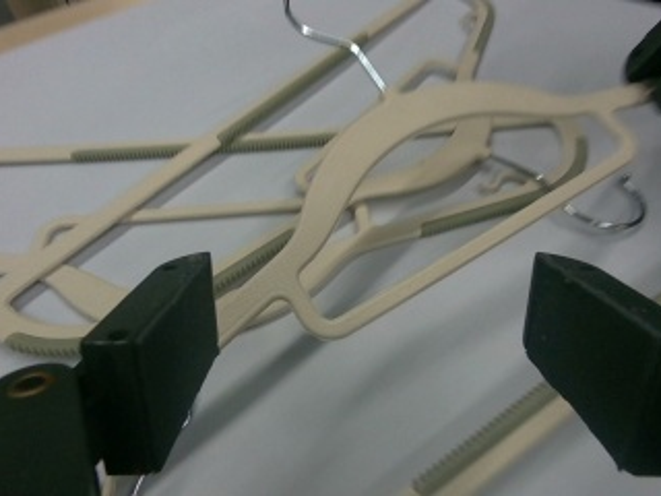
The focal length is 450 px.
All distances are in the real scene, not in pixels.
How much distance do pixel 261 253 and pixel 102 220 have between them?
0.083m

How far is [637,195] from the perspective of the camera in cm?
22.9

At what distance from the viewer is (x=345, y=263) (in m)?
0.201

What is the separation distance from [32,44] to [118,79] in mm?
91

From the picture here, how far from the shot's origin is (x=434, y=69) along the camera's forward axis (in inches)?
12.12

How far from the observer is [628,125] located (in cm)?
26.9

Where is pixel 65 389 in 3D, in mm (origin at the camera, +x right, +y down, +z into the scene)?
(-37, 20, 62)

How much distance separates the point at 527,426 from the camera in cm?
15.7

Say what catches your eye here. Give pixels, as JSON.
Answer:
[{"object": "shiny silver wire hook", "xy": [337, 42]}]

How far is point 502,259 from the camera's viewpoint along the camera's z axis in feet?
0.670

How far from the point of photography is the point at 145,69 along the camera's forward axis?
0.308 metres

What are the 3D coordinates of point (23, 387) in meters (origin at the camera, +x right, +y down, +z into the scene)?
(-0.044, 0.020, 0.065)

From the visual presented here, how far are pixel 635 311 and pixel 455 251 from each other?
12.9 centimetres

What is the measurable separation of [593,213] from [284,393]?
0.175 m

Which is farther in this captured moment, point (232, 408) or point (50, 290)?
point (50, 290)

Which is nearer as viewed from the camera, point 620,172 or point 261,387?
point 261,387

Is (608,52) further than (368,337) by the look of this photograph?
Yes

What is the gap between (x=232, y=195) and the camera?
9.02 inches
